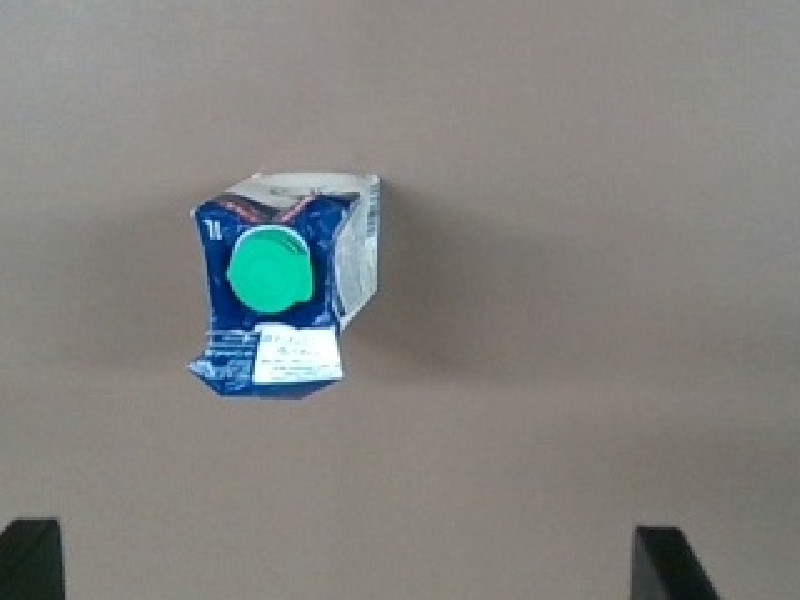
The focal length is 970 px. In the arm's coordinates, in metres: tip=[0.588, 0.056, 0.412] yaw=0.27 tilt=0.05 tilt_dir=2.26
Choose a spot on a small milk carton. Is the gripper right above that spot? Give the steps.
Small milk carton: pixel (273, 298)
Spot straight below the gripper: (412, 253)
Error right in the picture: about -0.052 m
Error up in the picture: about 0.005 m (measured in the arm's xy plane; from this camera angle, the point appears below the landing spot)
Picture right, in the arm's axes = (cos(yaw), sin(yaw)) = (cos(0.27), sin(0.27)) = (0.964, 0.267)
Picture up, in the arm's axes = (-sin(yaw), cos(yaw)) = (-0.267, 0.964)
Move = error right * picture right + error up * picture up = -0.052 * (0.964, 0.267) + 0.005 * (-0.267, 0.964) = (-0.051, -0.009) m
New position = tip + move = (0.588, 0.056) + (-0.051, -0.009) = (0.537, 0.047) m
Length of the move = sqrt((-0.051)^2 + (-0.009)^2) = 0.052 m
Lined up (within 0.02 m)? 0.052 >= 0.02, so no
